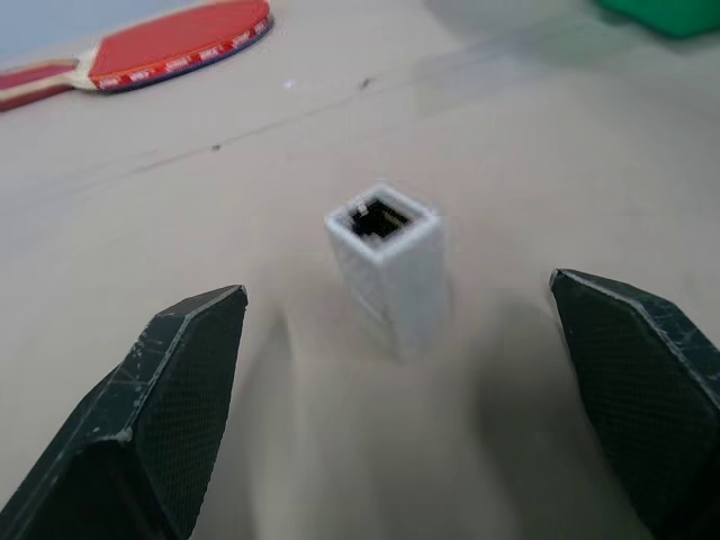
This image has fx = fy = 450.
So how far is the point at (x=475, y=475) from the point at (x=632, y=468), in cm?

approx. 3 centimeters

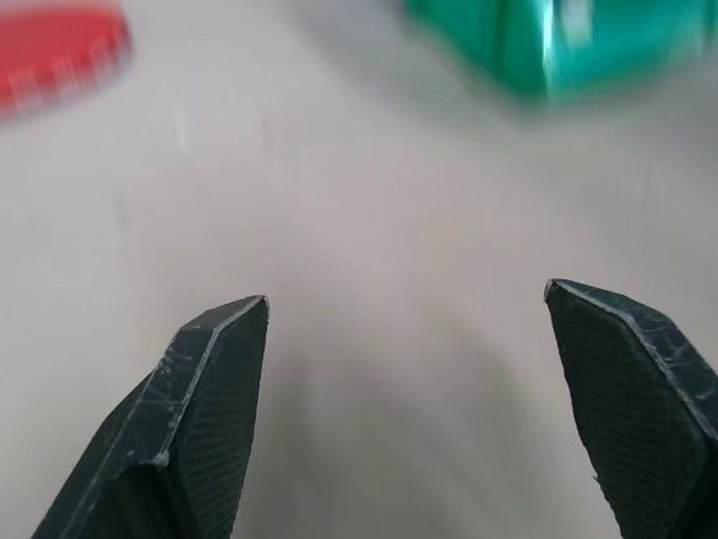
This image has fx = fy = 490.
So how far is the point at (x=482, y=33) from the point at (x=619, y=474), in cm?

approx. 25 centimeters

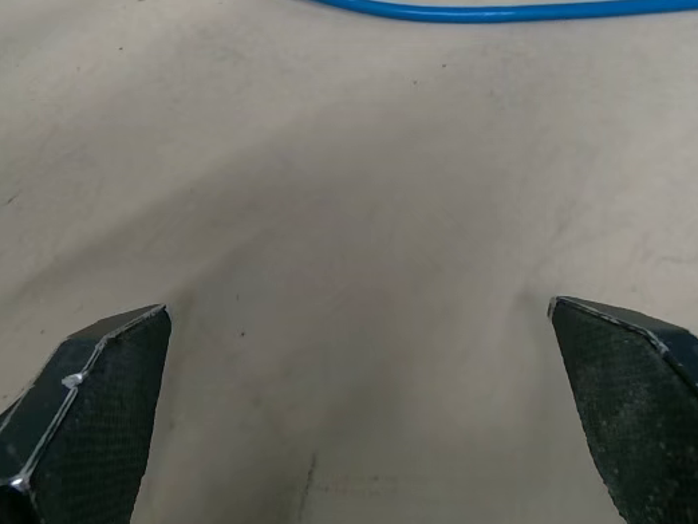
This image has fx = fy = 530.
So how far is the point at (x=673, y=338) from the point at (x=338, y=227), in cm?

approx. 7 centimeters

